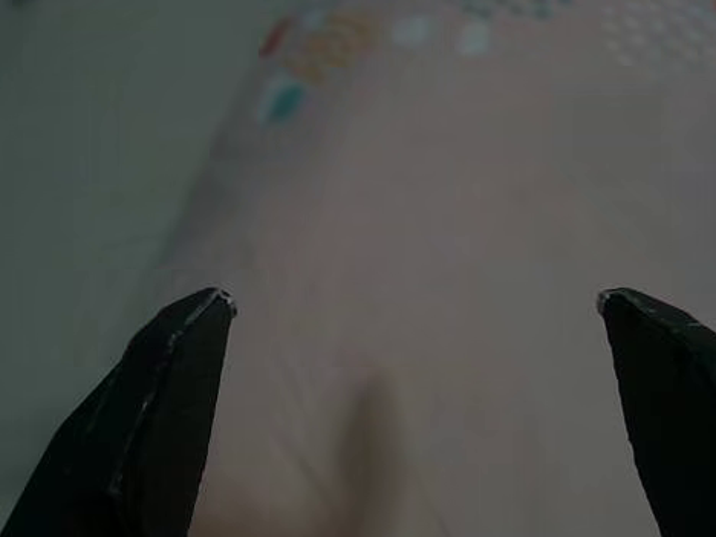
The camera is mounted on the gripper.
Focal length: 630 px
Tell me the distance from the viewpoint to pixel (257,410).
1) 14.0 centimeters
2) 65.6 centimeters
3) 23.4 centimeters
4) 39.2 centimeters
3
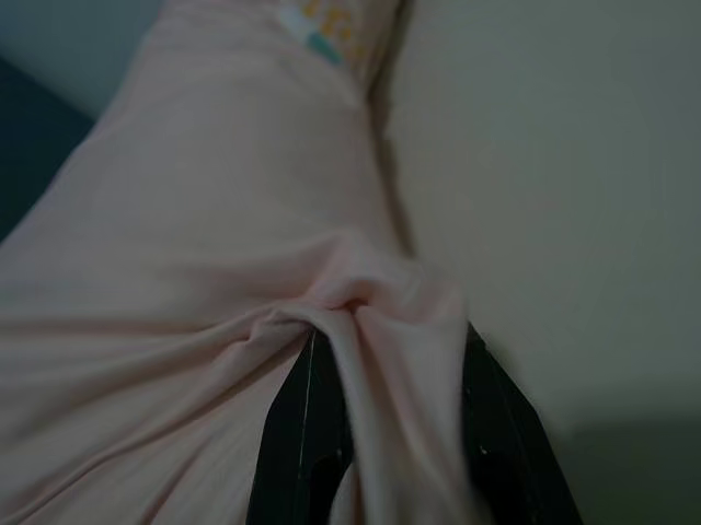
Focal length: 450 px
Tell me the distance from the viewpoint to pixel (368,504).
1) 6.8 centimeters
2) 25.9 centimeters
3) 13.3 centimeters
1
